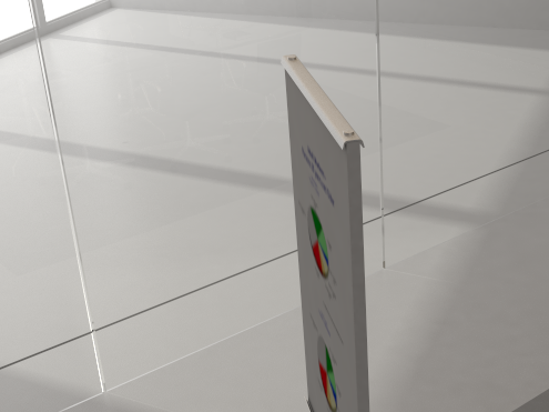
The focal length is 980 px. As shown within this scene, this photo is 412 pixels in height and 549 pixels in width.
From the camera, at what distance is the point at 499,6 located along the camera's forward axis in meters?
5.89

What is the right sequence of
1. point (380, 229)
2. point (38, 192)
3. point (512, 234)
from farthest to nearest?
1. point (512, 234)
2. point (380, 229)
3. point (38, 192)

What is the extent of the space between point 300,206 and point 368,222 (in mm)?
3155

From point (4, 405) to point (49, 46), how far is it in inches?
65.0

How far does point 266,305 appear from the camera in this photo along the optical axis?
5441mm

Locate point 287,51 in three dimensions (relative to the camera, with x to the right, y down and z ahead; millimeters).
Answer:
(72, -771, 5035)

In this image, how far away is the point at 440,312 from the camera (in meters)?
5.41

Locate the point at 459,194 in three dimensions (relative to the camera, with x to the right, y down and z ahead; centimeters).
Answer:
(117, -7, 616)

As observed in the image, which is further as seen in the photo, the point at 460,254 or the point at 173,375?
the point at 460,254

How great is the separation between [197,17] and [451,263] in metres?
2.26

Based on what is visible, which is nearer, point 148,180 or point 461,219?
point 148,180

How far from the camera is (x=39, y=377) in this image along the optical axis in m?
4.70

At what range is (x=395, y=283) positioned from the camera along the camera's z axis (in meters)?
5.75

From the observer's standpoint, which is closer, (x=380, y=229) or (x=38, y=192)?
(x=38, y=192)

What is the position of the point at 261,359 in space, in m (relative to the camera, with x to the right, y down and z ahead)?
(-0.07, 0.80, 5.11)

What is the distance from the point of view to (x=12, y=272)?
14.7ft

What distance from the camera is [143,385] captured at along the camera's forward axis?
4979 mm

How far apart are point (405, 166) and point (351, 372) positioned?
3.66m

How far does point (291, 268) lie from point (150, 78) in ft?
4.64

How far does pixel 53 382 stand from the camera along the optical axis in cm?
476

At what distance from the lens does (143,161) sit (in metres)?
4.72

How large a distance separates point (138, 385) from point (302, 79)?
9.80 ft

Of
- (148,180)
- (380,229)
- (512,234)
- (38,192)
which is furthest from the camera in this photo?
(512,234)
